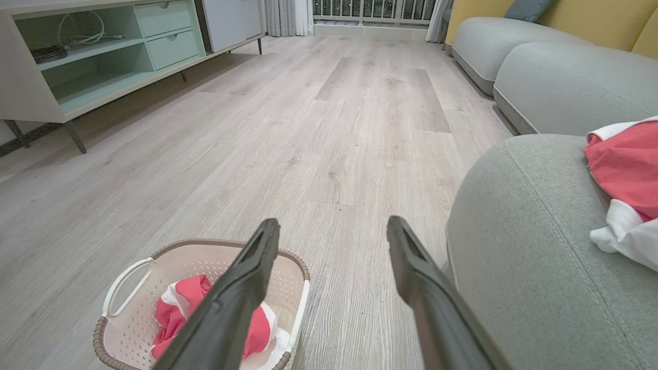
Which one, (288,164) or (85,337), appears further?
(288,164)

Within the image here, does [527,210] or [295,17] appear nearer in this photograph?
[527,210]

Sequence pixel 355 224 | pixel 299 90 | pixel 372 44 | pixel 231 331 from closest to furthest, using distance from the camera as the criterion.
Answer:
pixel 231 331, pixel 355 224, pixel 299 90, pixel 372 44

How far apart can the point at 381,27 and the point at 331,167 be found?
11.112ft

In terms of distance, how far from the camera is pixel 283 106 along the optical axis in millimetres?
1548

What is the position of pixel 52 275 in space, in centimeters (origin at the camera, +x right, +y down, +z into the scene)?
(-67.0, 21.9, 64.6)

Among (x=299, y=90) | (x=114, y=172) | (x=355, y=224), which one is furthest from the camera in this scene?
(x=299, y=90)

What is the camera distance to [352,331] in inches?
21.26

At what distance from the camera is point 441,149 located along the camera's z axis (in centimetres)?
115.1

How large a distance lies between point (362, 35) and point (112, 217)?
141.03 inches

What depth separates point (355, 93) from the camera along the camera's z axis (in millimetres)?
1750

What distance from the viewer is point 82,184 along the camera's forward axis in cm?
94.6

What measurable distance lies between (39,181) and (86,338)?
78.0cm

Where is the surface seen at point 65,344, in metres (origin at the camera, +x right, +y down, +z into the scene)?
(-0.514, 0.312, 0.518)

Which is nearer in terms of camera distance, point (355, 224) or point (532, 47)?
point (355, 224)

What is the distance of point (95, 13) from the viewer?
3.873 feet

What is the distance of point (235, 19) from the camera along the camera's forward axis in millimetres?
2000

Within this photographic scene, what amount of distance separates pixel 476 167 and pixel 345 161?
0.607m

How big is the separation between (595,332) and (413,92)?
5.754ft

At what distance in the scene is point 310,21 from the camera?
11.297 ft

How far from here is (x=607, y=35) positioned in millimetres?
1397

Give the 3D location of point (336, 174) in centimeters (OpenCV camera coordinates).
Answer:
(2.8, -3.7, 99.0)

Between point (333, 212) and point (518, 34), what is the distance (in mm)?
1550
